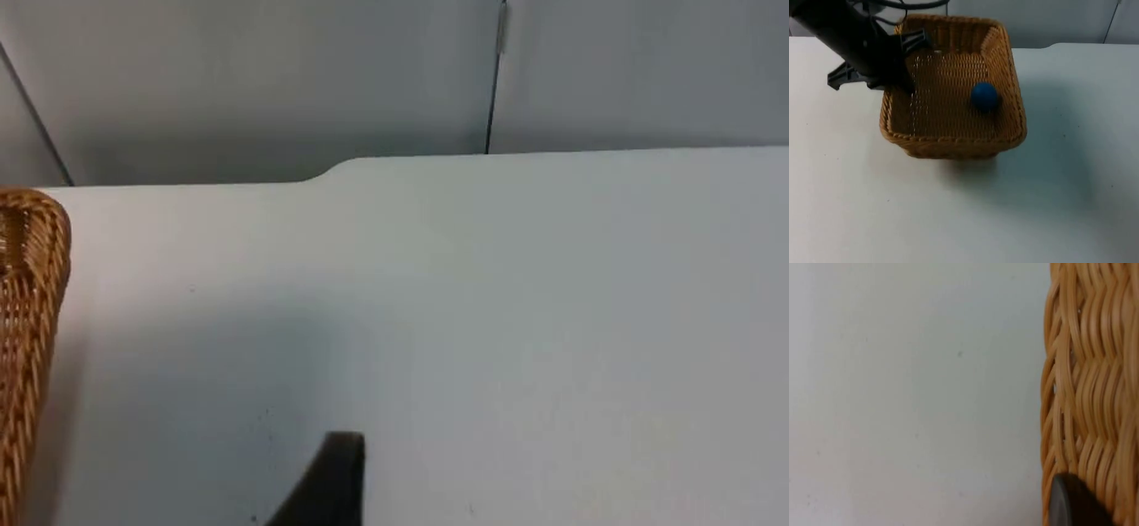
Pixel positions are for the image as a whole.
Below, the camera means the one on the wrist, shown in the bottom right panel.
The point at (990, 324) is how far from the camera in centimetres? -> The depth is 19.6 cm.
what depth is the point at (912, 285) at
(in centimetres) -> About 17.7 cm from the camera.
Which sits further from the lens, the point at (1012, 416) or the point at (857, 309)? -> The point at (1012, 416) is the more distant one.
Say whether the point at (921, 479) is located less than 8.2 cm from the camera that shot this. -> No
What distance separates the point at (802, 470) from the camera in centimetres? -> That's 15.4 cm.
Depth reading at the point at (829, 307) in centimetres? -> It's about 16.1 cm away.
